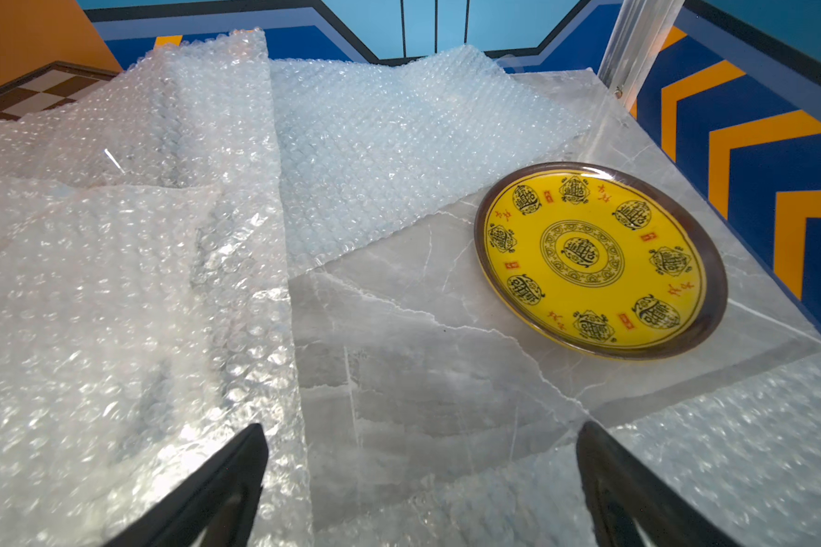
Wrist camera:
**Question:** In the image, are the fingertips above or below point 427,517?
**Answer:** Above

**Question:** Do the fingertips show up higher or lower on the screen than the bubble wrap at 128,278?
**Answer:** Lower

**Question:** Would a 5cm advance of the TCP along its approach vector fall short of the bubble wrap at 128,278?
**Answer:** Yes

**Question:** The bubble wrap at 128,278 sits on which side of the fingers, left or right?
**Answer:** left

